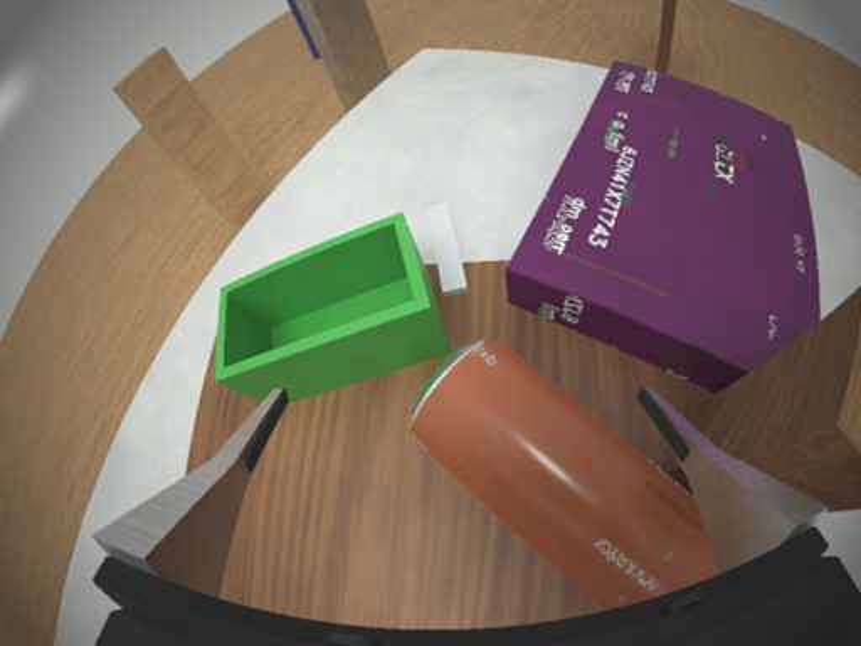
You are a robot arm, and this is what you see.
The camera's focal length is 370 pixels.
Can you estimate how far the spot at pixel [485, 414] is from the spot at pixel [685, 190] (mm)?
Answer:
Approx. 163mm.
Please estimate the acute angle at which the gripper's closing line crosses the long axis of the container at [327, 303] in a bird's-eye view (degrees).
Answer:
Approx. 15°.
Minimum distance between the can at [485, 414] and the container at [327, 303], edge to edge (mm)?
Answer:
Approx. 20mm.
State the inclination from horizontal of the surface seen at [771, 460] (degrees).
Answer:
Approx. 90°.
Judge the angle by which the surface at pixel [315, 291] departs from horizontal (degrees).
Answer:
Approx. 90°.
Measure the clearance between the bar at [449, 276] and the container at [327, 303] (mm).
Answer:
Approx. 5mm.
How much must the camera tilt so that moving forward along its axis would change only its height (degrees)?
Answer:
Approx. 29°.
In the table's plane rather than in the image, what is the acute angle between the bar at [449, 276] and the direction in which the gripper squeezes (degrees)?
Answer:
Approx. 82°.
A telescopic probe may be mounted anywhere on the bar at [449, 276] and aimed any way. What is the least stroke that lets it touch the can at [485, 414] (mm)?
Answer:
Approx. 47mm.
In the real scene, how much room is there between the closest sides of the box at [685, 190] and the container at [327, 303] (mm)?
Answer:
Approx. 36mm.
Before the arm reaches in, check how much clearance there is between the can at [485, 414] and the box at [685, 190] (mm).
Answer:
Approx. 31mm.
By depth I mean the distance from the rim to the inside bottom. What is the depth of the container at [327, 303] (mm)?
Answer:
Approx. 44mm.
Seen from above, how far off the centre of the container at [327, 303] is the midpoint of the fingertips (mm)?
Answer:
Approx. 97mm.
